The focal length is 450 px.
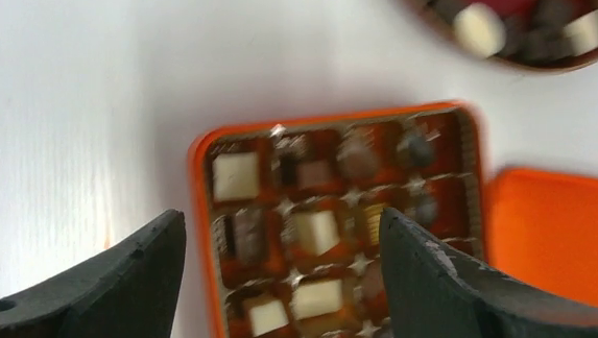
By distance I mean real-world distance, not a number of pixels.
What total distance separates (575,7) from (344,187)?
0.257m

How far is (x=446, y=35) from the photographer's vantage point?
12.65 inches

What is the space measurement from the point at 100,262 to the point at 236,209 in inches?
6.77

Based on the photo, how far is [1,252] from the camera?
0.844 ft

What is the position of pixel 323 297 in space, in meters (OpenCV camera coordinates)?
(0.015, 0.083, 0.292)

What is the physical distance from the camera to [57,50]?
0.260m

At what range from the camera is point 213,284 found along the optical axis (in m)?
0.256

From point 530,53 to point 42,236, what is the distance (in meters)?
0.364

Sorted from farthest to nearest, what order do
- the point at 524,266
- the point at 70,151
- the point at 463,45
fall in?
the point at 524,266 → the point at 463,45 → the point at 70,151

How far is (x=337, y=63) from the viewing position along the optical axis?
1.039 ft

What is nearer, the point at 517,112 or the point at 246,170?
the point at 246,170

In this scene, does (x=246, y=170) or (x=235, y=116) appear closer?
(x=246, y=170)

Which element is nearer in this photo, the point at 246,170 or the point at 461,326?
the point at 461,326

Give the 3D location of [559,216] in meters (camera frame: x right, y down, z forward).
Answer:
(0.219, 0.040, 0.385)

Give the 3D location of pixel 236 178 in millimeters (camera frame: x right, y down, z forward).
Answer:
(-38, 6, 268)

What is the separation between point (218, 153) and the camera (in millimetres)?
262

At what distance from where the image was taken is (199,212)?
257 millimetres

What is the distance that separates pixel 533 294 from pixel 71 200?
0.259 m

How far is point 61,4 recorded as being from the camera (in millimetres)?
260

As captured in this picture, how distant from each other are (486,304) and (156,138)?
24.4cm

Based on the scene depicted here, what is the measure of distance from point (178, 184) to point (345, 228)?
0.111 meters

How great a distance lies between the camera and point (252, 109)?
300mm

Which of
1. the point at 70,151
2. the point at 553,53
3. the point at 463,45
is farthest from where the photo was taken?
the point at 553,53
